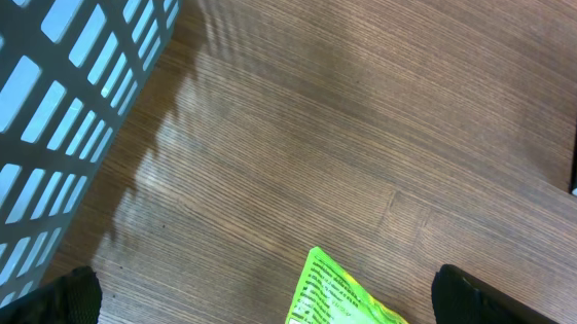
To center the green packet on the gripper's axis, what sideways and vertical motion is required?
5.2 centimeters right, 14.2 centimeters down.

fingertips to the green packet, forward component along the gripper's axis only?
10.3 centimeters.

